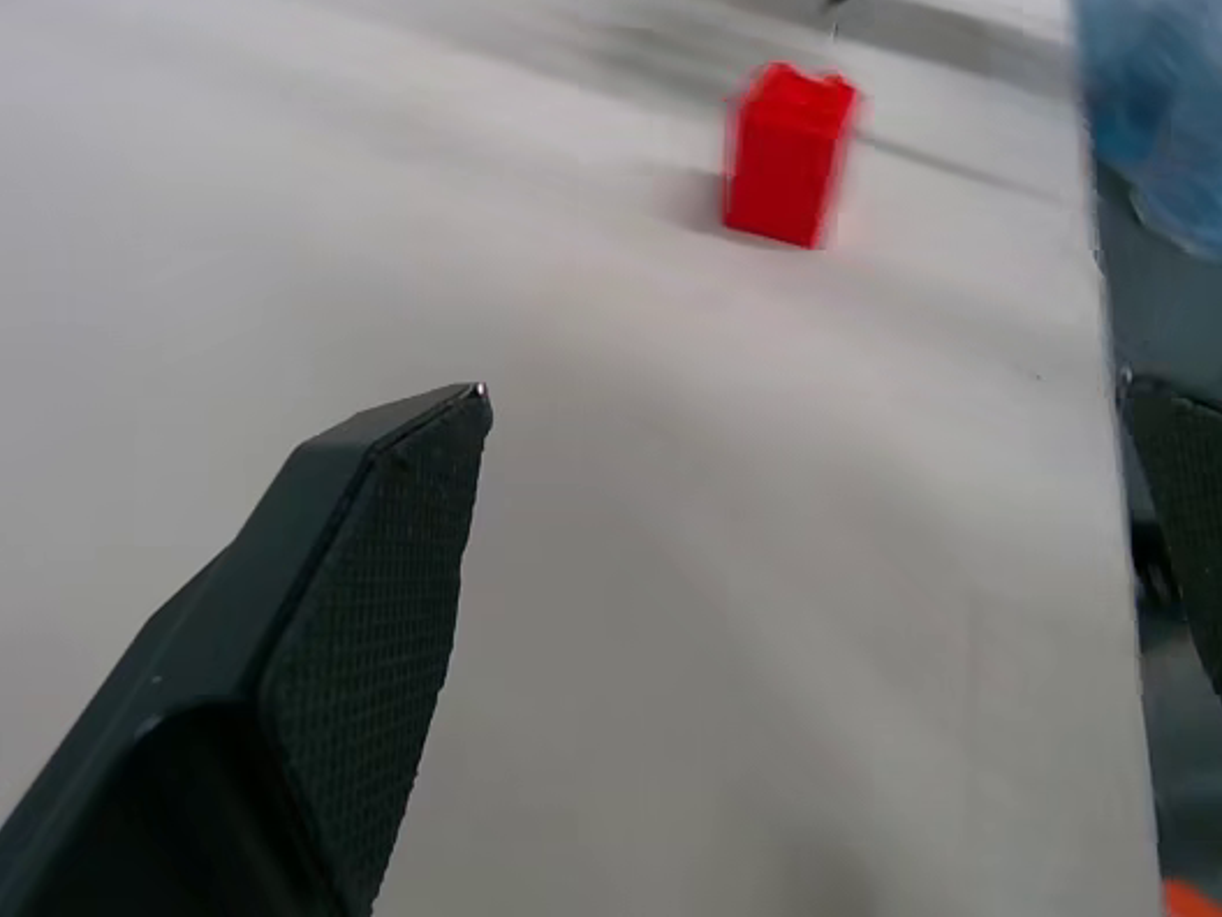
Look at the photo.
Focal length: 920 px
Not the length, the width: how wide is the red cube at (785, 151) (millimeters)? Approx. 30 mm.
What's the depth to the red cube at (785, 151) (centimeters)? Approx. 24.6 cm.
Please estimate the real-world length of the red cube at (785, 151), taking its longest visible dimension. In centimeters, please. Approx. 4.7 cm.
